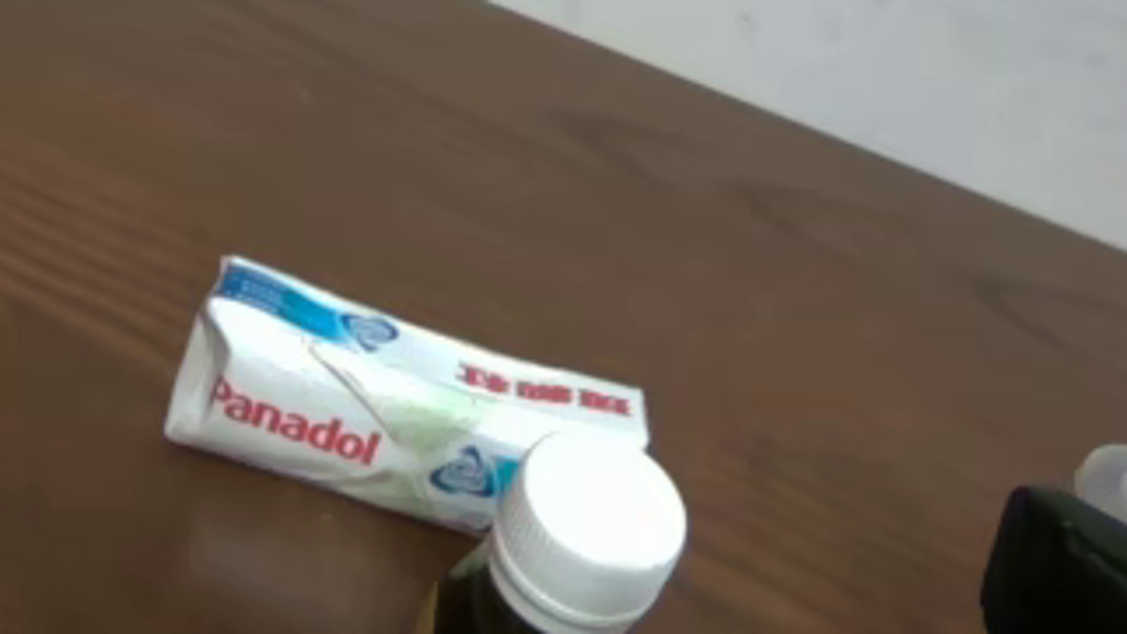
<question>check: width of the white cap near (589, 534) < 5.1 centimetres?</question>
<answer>Yes</answer>
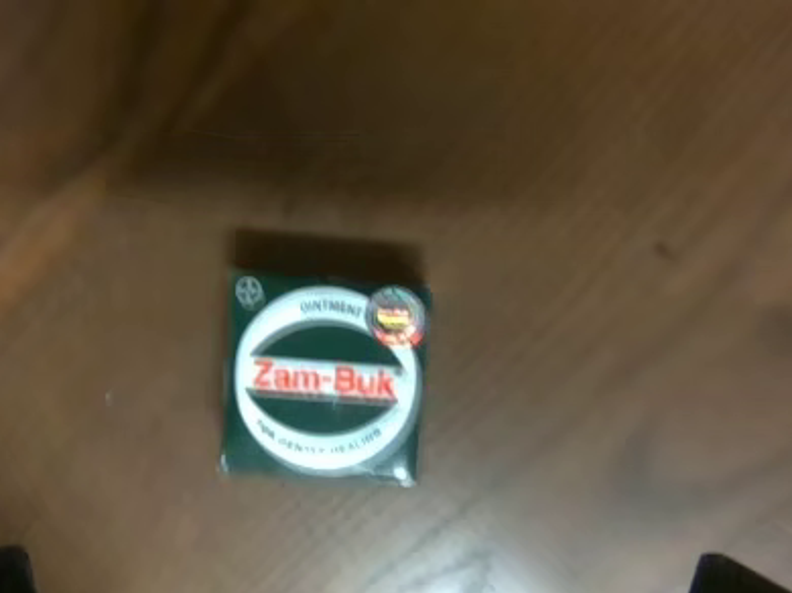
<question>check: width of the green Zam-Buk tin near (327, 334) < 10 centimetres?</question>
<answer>Yes</answer>
